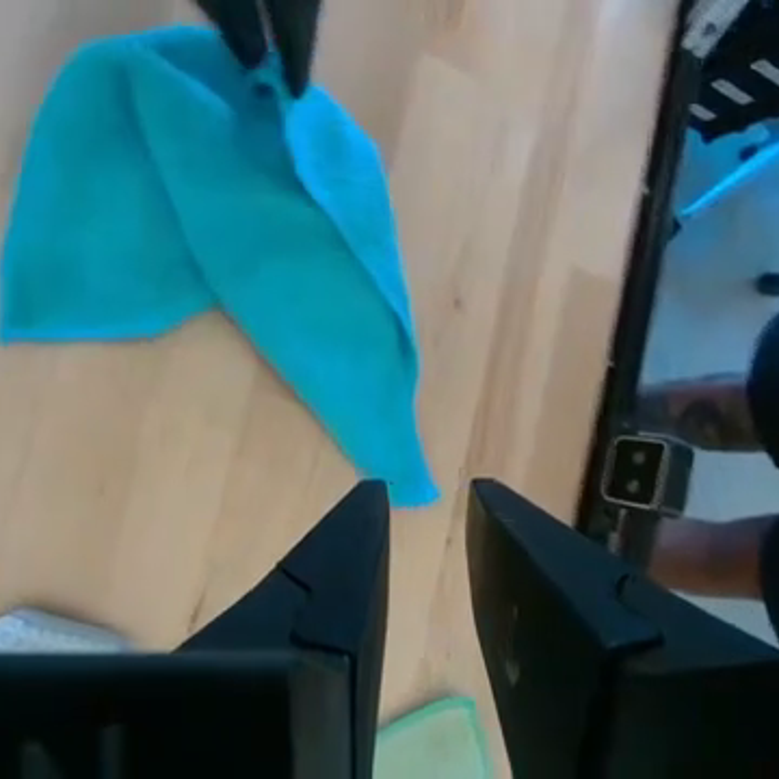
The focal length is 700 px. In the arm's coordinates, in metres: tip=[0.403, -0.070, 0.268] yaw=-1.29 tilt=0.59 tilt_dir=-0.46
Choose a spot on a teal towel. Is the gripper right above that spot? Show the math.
Teal towel: pixel (204, 204)
Going straight down, the gripper lands at: (162, 472)
Gap right in the image: about 0.016 m
Gap up in the image: about 0.139 m
Image right, in the arm's axes = (cos(yaw), sin(yaw)) = (cos(-1.29), sin(-1.29)) = (0.277, -0.961)
Image up, in the arm's axes = (-sin(yaw), cos(yaw)) = (0.961, 0.277)
Move = gap right * image right + gap up * image up = 0.016 * (0.277, -0.961) + 0.139 * (0.961, 0.277) = (0.138, 0.023) m
New position = tip + move = (0.403, -0.070) + (0.138, 0.023) = (0.541, -0.047) m
Length of the move = sqrt(0.138^2 + 0.023^2) = 0.140 m
Lined up (within 0.02 m)? 0.140 >= 0.02, so no
